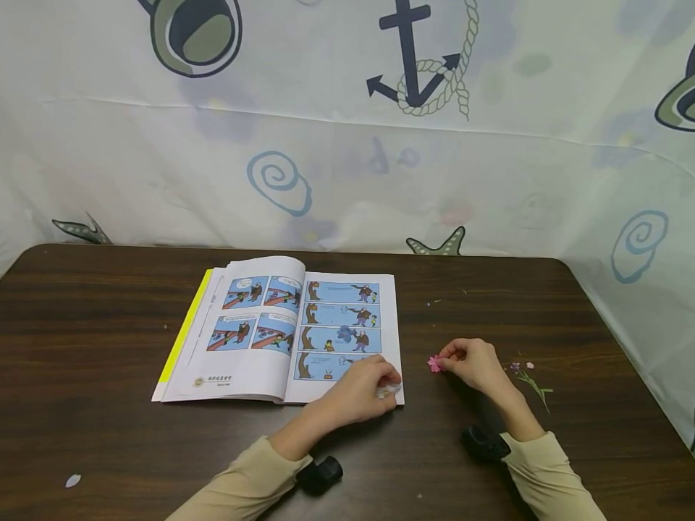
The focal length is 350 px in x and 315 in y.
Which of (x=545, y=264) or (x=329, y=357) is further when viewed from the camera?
(x=545, y=264)

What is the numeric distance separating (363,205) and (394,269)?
0.492 ft

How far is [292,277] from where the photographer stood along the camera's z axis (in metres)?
0.560

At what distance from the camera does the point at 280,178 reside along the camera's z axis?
1.872ft

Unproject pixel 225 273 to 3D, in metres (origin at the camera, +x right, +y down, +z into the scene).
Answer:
(-0.201, 0.025, 0.588)

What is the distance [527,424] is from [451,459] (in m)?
0.112

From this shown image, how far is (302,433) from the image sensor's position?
36.1 centimetres

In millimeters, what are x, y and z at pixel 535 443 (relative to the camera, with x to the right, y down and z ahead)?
(209, 226, 375)

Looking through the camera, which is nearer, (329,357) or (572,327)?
(329,357)

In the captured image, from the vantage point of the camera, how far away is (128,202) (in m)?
0.618

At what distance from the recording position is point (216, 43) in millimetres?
432

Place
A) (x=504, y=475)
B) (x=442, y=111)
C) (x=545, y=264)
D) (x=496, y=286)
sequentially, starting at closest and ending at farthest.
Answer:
(x=504, y=475) < (x=442, y=111) < (x=496, y=286) < (x=545, y=264)

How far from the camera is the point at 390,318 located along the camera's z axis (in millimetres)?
553

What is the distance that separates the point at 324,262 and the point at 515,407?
0.404 metres

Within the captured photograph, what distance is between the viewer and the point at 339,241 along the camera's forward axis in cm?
66.5

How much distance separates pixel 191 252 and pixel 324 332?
0.329 meters

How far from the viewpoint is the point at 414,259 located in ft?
2.303

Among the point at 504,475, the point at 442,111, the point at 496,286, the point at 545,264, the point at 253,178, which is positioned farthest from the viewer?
the point at 545,264

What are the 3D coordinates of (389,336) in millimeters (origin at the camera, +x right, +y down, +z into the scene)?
(64, 129, 533)

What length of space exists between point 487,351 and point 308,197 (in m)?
0.386

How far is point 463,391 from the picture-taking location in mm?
501

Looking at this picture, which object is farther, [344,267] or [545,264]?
[545,264]

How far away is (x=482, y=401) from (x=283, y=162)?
49.6 centimetres
